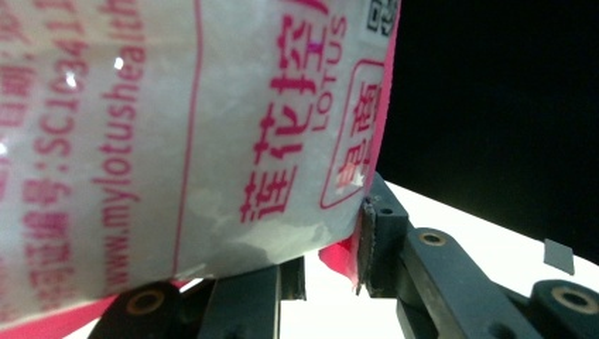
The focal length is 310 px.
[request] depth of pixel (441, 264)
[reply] Pixel (441, 264) has a depth from the camera of 63 mm.
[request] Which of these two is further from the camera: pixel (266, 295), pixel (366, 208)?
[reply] Of pixel (266, 295) and pixel (366, 208), the more remote from the camera is pixel (366, 208).
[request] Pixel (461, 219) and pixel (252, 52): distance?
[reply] The segment joining pixel (461, 219) and pixel (252, 52) has a length of 313 mm.
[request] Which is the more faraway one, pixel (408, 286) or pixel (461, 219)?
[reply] Of pixel (408, 286) and pixel (461, 219), the one with the larger depth is pixel (461, 219).
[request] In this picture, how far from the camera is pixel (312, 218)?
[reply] The camera's distance to pixel (312, 218) comes out to 66 mm.
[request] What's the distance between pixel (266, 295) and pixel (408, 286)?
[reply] Between pixel (266, 295) and pixel (408, 286), the distance is 37 mm.
